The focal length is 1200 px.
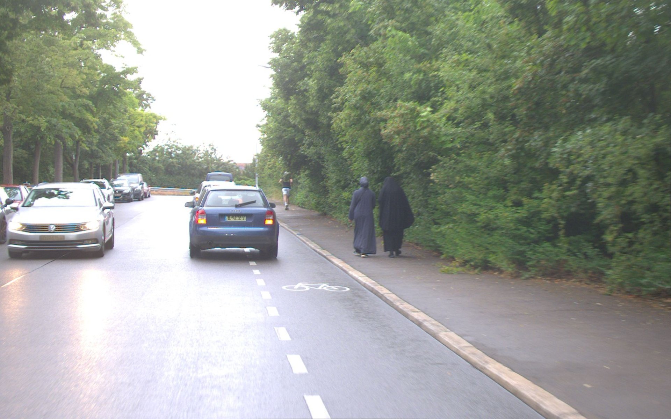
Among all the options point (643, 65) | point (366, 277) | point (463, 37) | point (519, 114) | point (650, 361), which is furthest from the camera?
point (463, 37)

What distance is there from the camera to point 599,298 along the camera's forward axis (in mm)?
15291

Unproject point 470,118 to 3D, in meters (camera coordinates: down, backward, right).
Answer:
(-1.47, -20.41, 2.33)

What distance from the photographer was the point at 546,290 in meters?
16.3

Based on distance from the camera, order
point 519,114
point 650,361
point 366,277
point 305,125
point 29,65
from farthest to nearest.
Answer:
point 305,125
point 29,65
point 519,114
point 366,277
point 650,361

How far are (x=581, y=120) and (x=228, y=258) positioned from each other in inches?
293

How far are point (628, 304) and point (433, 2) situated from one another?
1129 centimetres

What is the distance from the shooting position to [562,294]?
15.7m

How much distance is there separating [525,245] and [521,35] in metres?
4.64

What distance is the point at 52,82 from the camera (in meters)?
41.8

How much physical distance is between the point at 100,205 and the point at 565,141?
1028cm

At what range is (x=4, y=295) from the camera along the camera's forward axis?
51.4 feet

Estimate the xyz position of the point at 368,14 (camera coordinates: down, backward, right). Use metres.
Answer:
(-4.83, -30.56, 0.90)

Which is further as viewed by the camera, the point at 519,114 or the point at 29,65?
the point at 29,65

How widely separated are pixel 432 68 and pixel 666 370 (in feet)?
44.9

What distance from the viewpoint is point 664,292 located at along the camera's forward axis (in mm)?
15663

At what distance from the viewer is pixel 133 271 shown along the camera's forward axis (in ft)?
63.6

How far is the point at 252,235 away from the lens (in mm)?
22204

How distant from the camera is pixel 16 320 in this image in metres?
13.0

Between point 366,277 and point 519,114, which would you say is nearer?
point 366,277

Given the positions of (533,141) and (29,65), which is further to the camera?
(29,65)

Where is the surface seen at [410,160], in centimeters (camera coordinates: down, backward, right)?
(-97, -2599, 168)

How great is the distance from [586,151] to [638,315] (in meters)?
3.00
